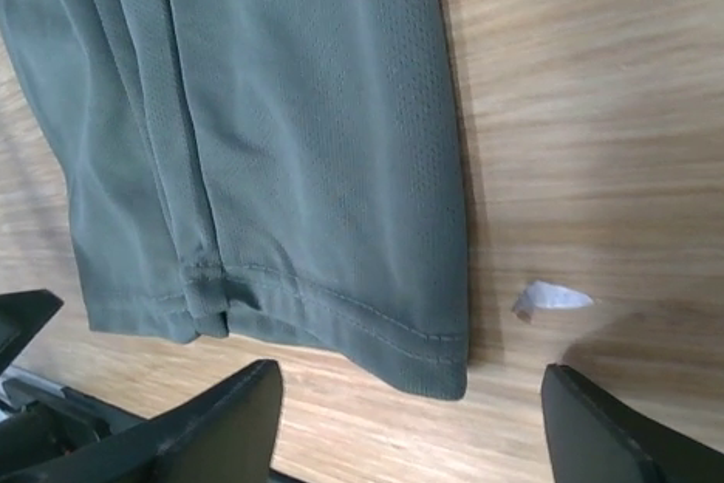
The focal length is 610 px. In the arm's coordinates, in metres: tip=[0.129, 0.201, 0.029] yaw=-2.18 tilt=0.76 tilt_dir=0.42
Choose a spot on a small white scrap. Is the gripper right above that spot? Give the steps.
Small white scrap: at (549, 298)
Going straight down, the gripper lands at: (436, 358)
Offset right in the image ≈ 0.023 m
Offset up in the image ≈ 0.021 m
Image right, in the arm's axes = (cos(yaw), sin(yaw)) = (cos(-2.18), sin(-2.18)) = (-0.572, -0.820)
Image up, in the arm's axes = (-sin(yaw), cos(yaw)) = (0.820, -0.572)
Move = offset right * image right + offset up * image up = 0.023 * (-0.572, -0.820) + 0.021 * (0.820, -0.572) = (0.004, -0.031) m
Target = tip + move = (0.129, 0.201) + (0.004, -0.031) = (0.133, 0.170) m
Length of the move = sqrt(0.004^2 + (-0.031)^2) = 0.031 m
Lined up (within 0.02 m)? 0.031 >= 0.02, so no
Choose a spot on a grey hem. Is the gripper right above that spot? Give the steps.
Grey hem: at (348, 328)
Going straight down, the gripper lands at: (436, 358)
Offset right in the image ≈ -0.036 m
Offset up in the image ≈ -0.007 m (measured in the arm's xy plane; from this camera angle, the point appears above the landing spot)
Image right, in the arm's axes = (cos(yaw), sin(yaw)) = (cos(-2.18), sin(-2.18)) = (-0.572, -0.820)
Image up, in the arm's axes = (-sin(yaw), cos(yaw)) = (0.820, -0.572)
Move = offset right * image right + offset up * image up = -0.036 * (-0.572, -0.820) + (-0.007) * (0.820, -0.572) = (0.015, 0.034) m
Target = tip + move = (0.129, 0.201) + (0.015, 0.034) = (0.144, 0.235) m
Length of the move = sqrt(0.015^2 + 0.034^2) = 0.037 m
Lined up (within 0.02 m)? 0.037 >= 0.02, so no
